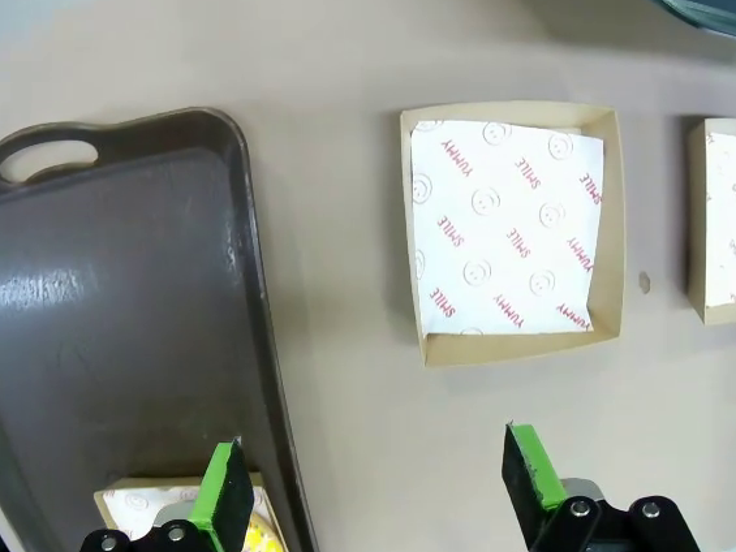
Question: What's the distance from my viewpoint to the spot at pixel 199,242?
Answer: Approximately 10.8 in.

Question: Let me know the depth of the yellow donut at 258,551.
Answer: Approximately 11.0 in.

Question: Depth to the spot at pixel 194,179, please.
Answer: Approximately 10.5 in.

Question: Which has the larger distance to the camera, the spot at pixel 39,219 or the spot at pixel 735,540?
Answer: The spot at pixel 735,540.

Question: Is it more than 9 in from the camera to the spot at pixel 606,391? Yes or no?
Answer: Yes.

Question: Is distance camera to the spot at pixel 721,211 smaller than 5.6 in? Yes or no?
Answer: No.

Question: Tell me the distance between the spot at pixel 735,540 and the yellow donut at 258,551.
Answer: Approximately 20.7 in.

